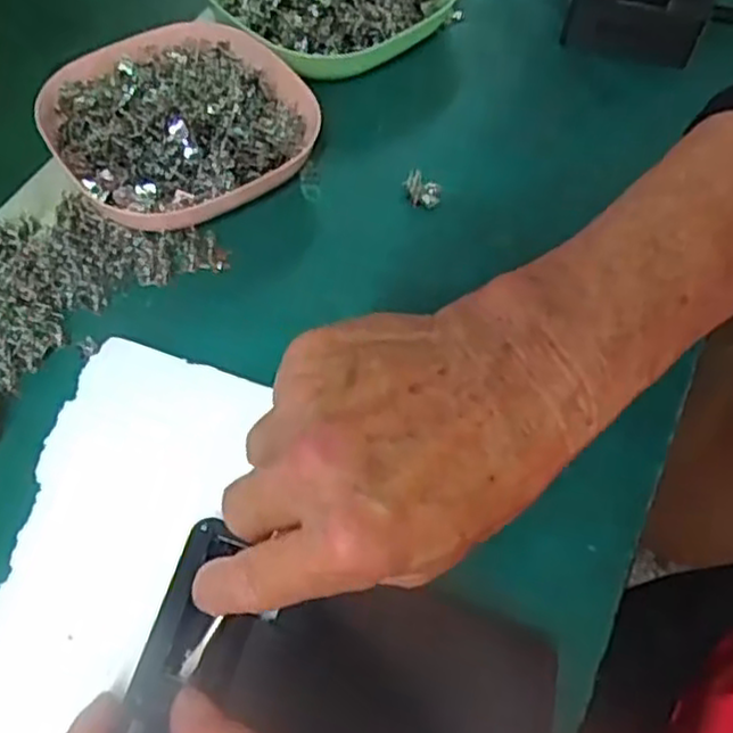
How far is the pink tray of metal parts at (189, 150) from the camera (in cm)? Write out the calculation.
Endpoints: (36, 126), (321, 126)
Actual span ≈ 15.5 cm
Span in the image = 321 − 36 = 285 px
Focal length ≈ 810 px
Depth = focal length × actual span ÷ span in the image = 810 × 15.5 ÷ 285 = 44.1 cm
